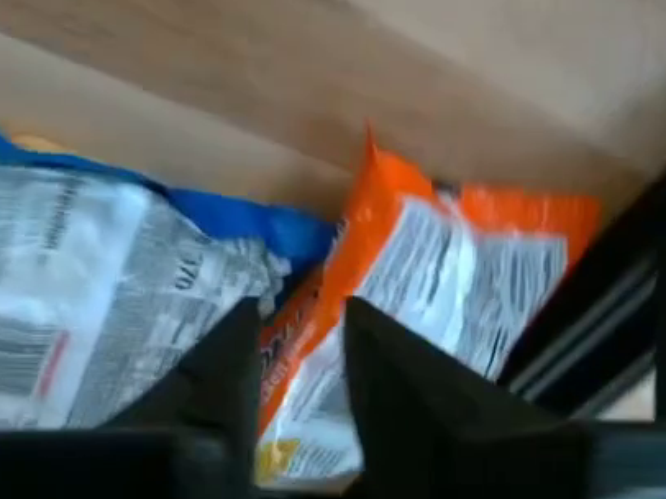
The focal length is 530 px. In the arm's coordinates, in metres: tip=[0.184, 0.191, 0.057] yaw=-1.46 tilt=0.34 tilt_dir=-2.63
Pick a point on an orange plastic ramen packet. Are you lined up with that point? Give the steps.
Orange plastic ramen packet: pixel (456, 255)
Spot straight below the gripper: (263, 155)
Offset right in the picture ~ 0.060 m
Offset up in the picture ~ -0.030 m
Picture right, in the arm's axes = (cos(yaw), sin(yaw)) = (cos(-1.46), sin(-1.46)) = (0.111, -0.994)
Picture up, in the arm's axes = (-sin(yaw), cos(yaw)) = (0.994, 0.111)
Move = offset right * picture right + offset up * picture up = 0.060 * (0.111, -0.994) + (-0.030) * (0.994, 0.111) = (-0.023, -0.063) m
New position = tip + move = (0.184, 0.191) + (-0.023, -0.063) = (0.161, 0.128) m
Distance to move = sqrt((-0.023)**2 + (-0.063)**2) = 0.067 m
Lined up (within 0.02 m)? 0.067 >= 0.02, so no
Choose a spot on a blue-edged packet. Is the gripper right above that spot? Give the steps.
Blue-edged packet: pixel (81, 268)
Spot straight below the gripper: (263, 155)
Offset right in the picture ~ -0.053 m
Offset up in the picture ~ -0.014 m
Picture right, in the arm's axes = (cos(yaw), sin(yaw)) = (cos(-1.46), sin(-1.46)) = (0.111, -0.994)
Picture up, in the arm's axes = (-sin(yaw), cos(yaw)) = (0.994, 0.111)
Move = offset right * picture right + offset up * picture up = -0.053 * (0.111, -0.994) + (-0.014) * (0.994, 0.111) = (-0.020, 0.051) m
New position = tip + move = (0.184, 0.191) + (-0.020, 0.051) = (0.164, 0.242) m
Distance to move = sqrt((-0.020)**2 + 0.051**2) = 0.055 m
Lined up (within 0.02 m)? 0.055 >= 0.02, so no
